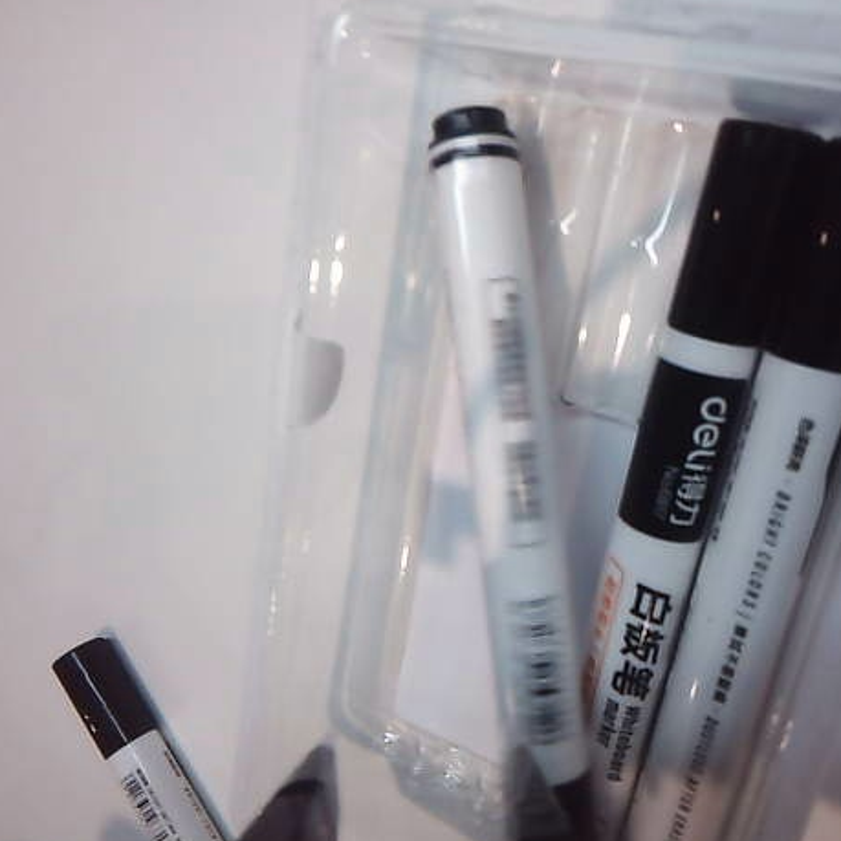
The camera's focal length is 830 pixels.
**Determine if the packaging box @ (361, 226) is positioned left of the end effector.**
Yes.

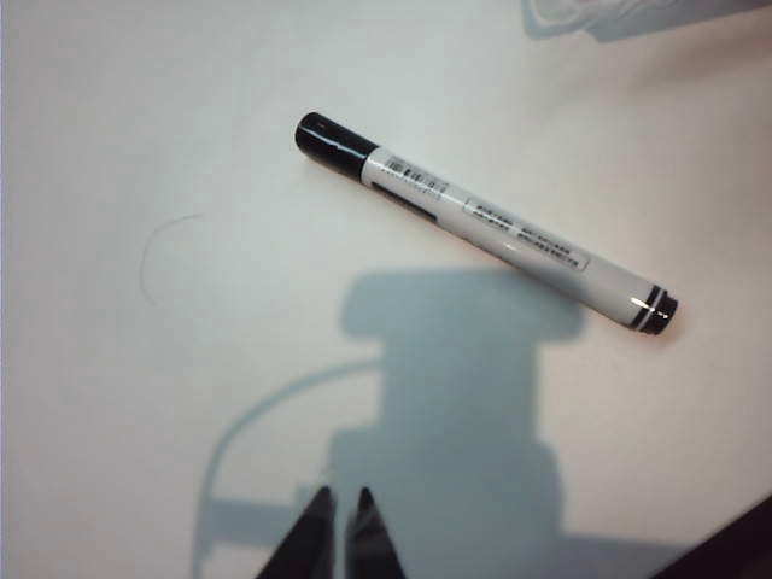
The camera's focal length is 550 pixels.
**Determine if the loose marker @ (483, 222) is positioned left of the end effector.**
No.

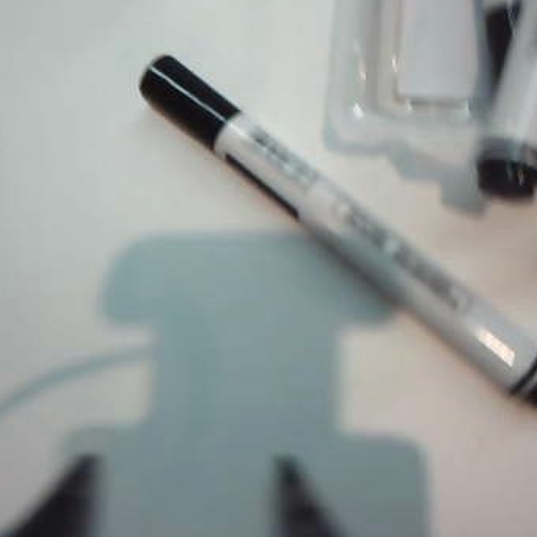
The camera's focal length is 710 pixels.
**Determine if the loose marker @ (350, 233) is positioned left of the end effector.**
No.

